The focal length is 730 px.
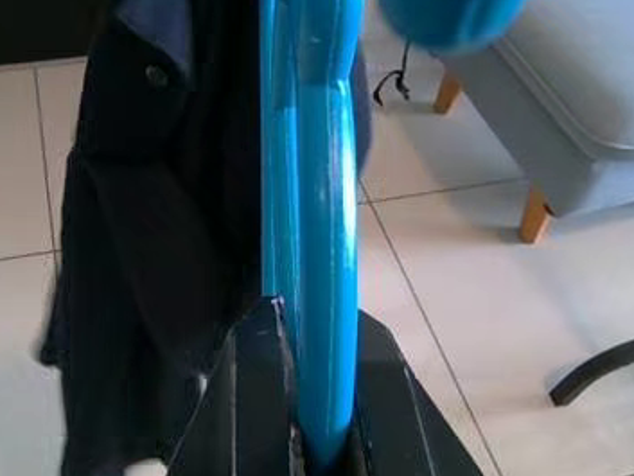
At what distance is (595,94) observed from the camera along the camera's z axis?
98.3 cm

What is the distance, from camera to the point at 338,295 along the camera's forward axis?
2.76 inches

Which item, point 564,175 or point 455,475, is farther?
point 564,175

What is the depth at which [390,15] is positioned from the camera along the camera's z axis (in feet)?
0.225

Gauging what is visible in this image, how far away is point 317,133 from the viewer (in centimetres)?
7.0

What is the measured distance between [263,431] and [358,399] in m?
0.011

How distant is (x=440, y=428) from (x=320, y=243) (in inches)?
0.96

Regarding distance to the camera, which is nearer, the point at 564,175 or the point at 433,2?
the point at 433,2

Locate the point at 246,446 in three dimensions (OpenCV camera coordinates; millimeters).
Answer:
(-7, 20, 69)

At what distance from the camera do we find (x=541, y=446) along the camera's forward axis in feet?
3.370

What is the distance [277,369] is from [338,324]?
12 millimetres

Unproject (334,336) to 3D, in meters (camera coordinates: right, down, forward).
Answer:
(0.002, 0.009, 0.071)

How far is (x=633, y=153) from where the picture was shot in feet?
3.214

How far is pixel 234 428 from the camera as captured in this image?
72 millimetres

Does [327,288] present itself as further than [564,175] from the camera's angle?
No

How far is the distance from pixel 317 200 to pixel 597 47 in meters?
1.054

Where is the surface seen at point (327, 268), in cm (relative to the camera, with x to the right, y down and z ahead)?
(0.1, 0.3, 6.9)

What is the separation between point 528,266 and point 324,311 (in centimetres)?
117.9

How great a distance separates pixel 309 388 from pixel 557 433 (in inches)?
41.44

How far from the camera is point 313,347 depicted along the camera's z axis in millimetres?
71

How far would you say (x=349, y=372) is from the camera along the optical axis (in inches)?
2.85
